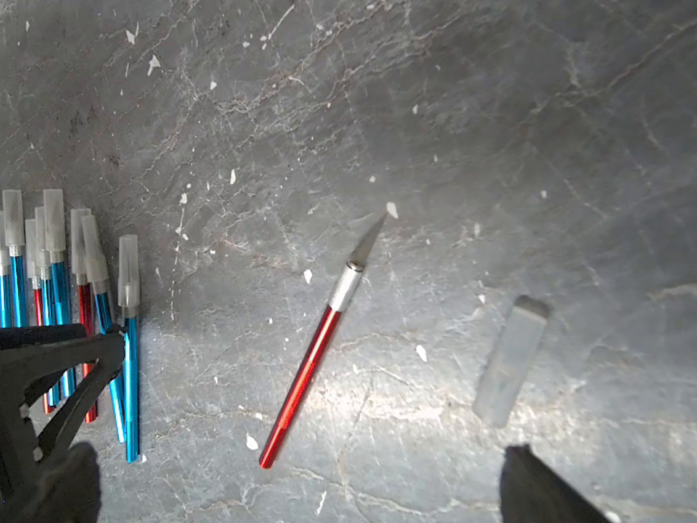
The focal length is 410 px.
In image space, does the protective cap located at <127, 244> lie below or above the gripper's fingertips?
above
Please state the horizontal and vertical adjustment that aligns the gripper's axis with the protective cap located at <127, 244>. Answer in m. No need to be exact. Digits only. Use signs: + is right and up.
-0.11, -0.03
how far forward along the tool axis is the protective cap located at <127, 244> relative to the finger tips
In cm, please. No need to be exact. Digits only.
16
